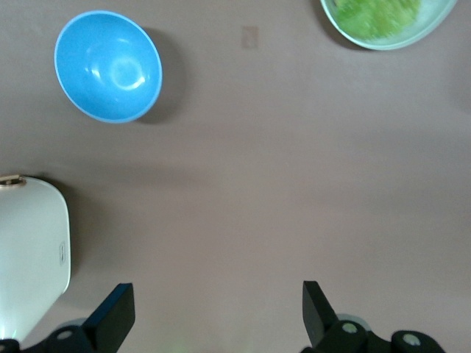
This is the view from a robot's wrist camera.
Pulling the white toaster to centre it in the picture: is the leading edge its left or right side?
right
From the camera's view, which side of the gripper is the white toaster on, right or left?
left
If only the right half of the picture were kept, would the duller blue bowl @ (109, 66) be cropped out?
yes
